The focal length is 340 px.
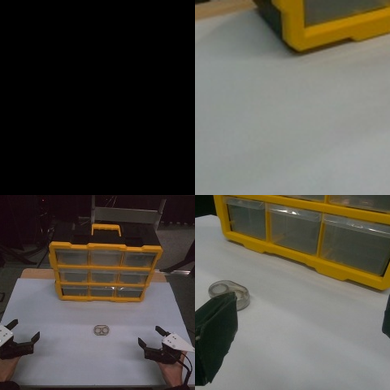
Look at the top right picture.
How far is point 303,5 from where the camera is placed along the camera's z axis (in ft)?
1.042

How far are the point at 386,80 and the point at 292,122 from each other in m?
0.099

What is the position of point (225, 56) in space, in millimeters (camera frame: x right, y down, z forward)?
(-68, -42, 352)

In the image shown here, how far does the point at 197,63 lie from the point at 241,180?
0.153m

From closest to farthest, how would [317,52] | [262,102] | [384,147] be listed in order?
[384,147] → [262,102] → [317,52]

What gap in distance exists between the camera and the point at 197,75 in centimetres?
32.9

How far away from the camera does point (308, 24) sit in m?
0.337

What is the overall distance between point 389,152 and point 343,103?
0.060 m

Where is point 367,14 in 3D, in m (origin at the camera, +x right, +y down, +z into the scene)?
(0.081, -0.089, 0.355)

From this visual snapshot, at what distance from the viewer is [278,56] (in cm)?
34.7

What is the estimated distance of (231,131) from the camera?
270 mm

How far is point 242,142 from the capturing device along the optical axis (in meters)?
0.261

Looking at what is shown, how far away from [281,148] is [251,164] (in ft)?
0.079

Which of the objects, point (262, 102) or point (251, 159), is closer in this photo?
point (251, 159)

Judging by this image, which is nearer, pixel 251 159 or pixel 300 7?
pixel 251 159

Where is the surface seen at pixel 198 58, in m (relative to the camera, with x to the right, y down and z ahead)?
(-0.095, -0.040, 0.351)

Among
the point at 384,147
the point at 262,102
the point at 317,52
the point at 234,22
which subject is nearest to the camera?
the point at 384,147

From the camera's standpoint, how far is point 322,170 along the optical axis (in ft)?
0.779

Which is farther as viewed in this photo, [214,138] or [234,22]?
[234,22]

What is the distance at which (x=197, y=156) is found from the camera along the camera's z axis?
0.254m

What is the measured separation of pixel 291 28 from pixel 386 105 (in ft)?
0.372

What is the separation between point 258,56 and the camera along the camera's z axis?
1.143 feet

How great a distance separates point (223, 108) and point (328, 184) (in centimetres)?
11.4
